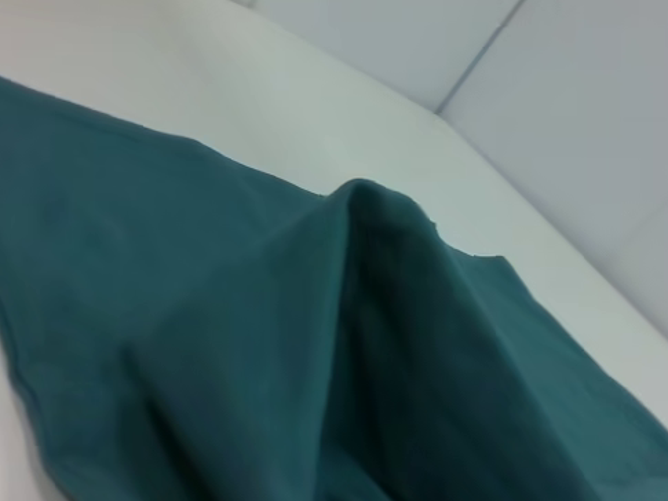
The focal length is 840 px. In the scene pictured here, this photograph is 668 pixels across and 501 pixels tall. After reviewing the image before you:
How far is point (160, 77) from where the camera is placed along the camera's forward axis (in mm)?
614

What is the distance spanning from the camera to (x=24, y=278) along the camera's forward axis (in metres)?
0.311

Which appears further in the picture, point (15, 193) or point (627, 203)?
point (627, 203)

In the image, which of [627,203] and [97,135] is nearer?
[97,135]

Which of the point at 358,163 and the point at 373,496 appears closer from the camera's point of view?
the point at 373,496

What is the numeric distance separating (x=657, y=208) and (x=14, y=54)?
0.800 m

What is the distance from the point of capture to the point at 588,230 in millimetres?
1097

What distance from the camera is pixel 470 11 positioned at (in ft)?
3.985

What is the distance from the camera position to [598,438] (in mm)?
539

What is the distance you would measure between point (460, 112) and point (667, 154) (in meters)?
0.335

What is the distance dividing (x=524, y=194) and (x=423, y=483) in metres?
0.881

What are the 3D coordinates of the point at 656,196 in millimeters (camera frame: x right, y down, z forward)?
(391, -66, 1043)

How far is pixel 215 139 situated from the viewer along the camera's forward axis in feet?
1.889

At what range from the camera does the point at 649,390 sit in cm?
74.7

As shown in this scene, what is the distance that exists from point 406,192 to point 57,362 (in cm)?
53.4

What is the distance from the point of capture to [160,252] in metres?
0.391

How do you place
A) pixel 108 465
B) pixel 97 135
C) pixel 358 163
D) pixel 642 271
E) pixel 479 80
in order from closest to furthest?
1. pixel 108 465
2. pixel 97 135
3. pixel 358 163
4. pixel 642 271
5. pixel 479 80

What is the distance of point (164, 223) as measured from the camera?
41.9 centimetres

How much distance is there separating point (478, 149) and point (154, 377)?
100.8cm

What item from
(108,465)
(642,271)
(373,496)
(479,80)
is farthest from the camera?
(479,80)

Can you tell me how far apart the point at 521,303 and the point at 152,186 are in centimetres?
36.4

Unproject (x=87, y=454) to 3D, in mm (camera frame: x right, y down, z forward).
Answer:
(-76, 63, 257)

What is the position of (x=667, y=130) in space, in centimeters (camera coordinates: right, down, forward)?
(40.7, -14.7, 105.2)
